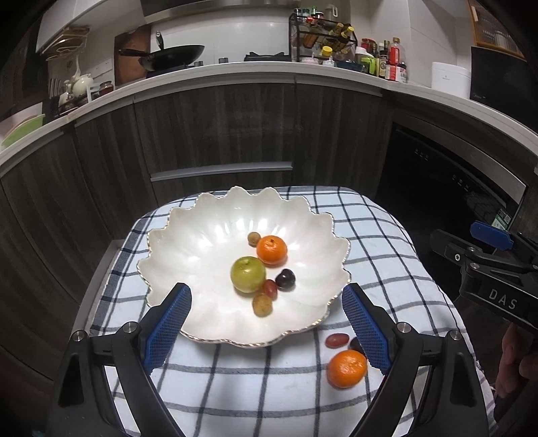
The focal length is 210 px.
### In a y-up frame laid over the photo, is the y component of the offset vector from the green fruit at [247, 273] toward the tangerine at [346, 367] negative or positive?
Negative

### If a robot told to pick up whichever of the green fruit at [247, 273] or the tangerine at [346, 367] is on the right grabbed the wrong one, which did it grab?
The green fruit

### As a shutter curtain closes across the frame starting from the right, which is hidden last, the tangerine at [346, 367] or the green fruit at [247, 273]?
The green fruit

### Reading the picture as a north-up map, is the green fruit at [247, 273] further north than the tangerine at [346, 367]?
Yes

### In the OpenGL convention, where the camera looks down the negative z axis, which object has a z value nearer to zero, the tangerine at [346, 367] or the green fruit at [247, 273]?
The tangerine

